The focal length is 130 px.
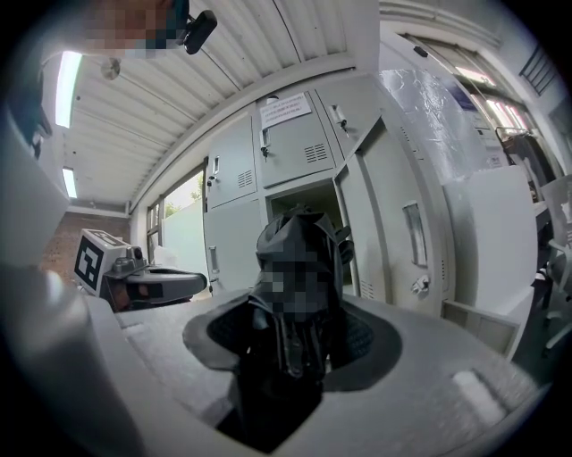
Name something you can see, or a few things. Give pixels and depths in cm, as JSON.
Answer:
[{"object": "umbrella", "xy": [299, 269], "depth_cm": 8.6}]

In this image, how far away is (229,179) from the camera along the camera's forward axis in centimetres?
55.6

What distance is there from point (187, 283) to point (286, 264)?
150 mm

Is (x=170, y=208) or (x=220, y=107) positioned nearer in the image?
(x=220, y=107)

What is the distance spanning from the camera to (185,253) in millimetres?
1821

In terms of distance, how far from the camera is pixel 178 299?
0.461 ft

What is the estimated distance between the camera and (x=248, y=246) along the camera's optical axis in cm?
48.2

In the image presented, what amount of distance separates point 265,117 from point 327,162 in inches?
14.54

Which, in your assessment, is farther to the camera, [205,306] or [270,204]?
[270,204]

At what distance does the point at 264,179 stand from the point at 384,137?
1.287ft

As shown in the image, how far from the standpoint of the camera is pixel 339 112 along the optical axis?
0.40 m

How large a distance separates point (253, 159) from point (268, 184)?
154 mm

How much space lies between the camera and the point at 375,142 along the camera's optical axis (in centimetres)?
20.0

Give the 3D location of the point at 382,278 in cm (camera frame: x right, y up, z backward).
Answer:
(19.1, -10.4, -22.7)

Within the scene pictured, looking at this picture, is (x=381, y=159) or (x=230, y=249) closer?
(x=381, y=159)

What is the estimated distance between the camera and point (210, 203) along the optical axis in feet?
1.93

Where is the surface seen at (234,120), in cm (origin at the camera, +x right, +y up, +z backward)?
(-59.0, 117.6, -122.7)

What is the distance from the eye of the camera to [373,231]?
0.25 metres
